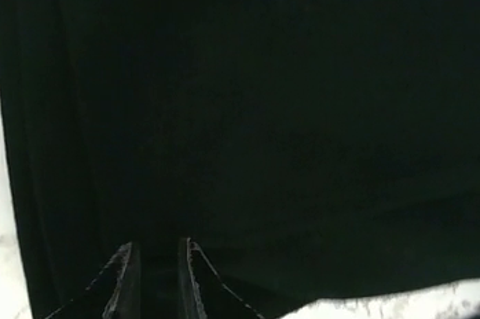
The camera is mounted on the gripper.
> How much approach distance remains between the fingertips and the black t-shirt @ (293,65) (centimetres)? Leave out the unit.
5.1
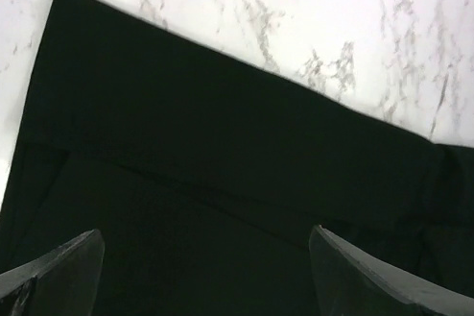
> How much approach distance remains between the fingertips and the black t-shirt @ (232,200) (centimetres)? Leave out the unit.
13.4
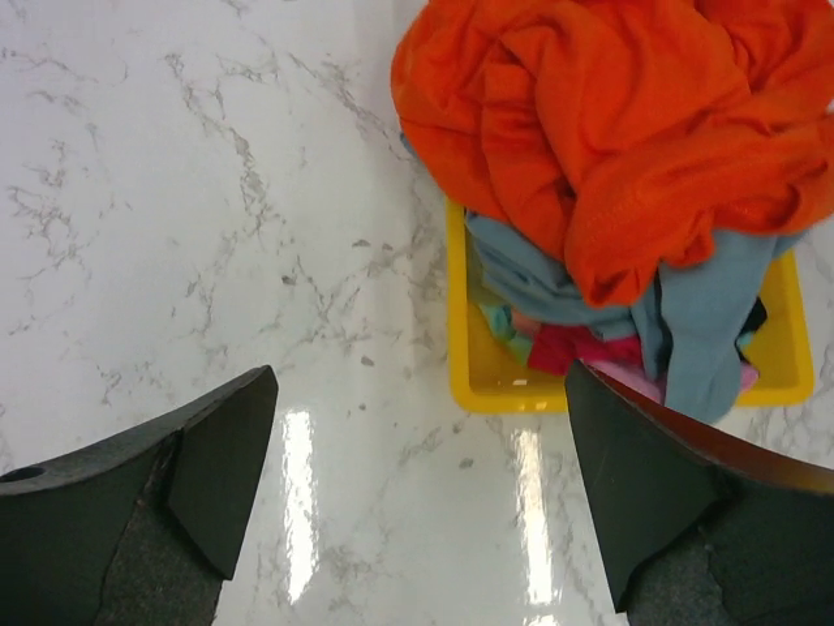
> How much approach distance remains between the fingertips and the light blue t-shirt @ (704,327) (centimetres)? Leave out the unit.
10.2
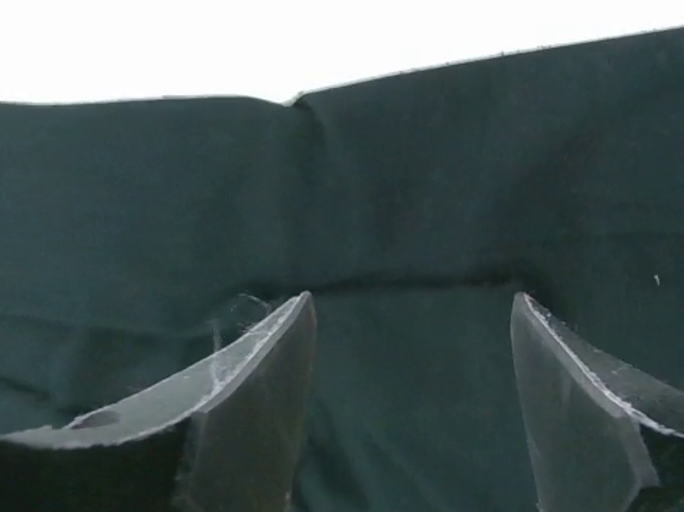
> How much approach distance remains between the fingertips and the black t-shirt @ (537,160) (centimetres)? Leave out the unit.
10.1
